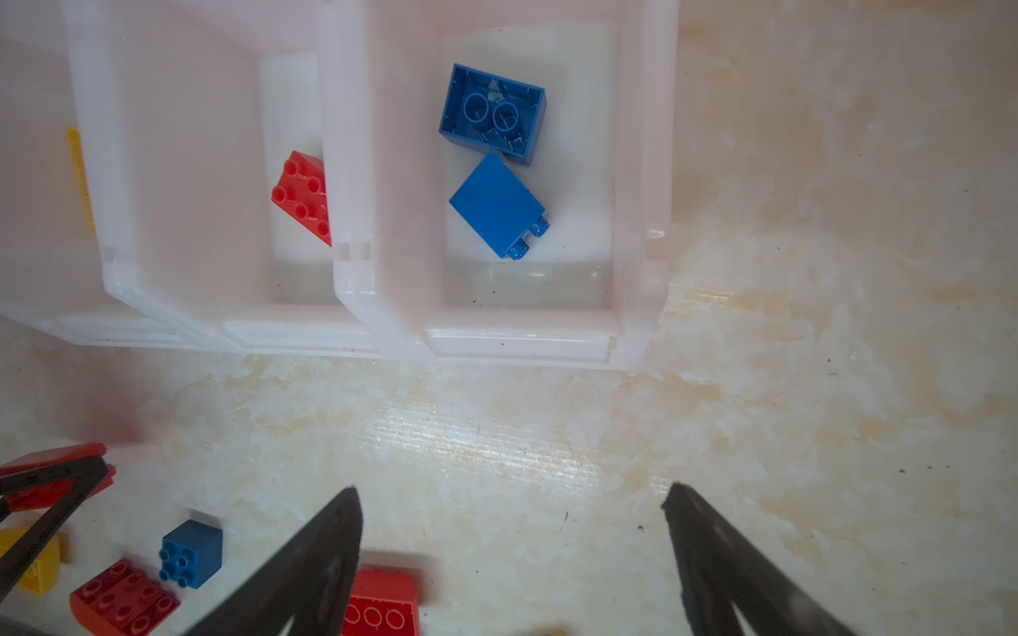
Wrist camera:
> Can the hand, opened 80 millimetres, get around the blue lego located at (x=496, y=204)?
yes
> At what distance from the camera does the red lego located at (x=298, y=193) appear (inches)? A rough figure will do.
Looks like 8 inches.
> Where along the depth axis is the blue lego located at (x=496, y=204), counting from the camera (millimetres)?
I'd estimate 175 millimetres.
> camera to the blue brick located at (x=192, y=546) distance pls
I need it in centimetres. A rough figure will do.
Roughly 26 centimetres.
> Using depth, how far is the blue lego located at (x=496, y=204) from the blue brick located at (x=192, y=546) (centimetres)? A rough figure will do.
I get 33 centimetres.
